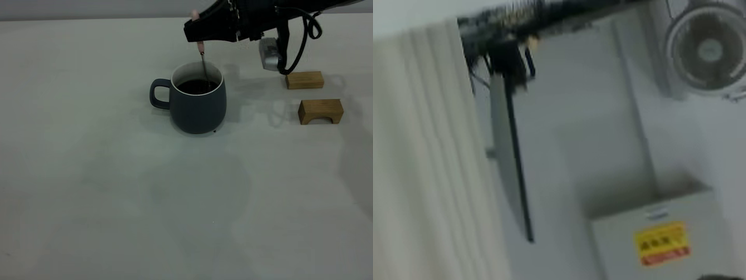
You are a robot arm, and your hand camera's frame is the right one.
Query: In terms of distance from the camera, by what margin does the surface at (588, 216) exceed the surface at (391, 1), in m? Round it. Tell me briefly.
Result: 2.7 m.
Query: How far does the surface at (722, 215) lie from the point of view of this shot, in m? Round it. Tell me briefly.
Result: Around 3.3 m.
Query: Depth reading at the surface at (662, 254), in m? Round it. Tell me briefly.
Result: Somewhere near 3.3 m.
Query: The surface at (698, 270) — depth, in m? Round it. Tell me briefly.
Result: 3.3 m, roughly.
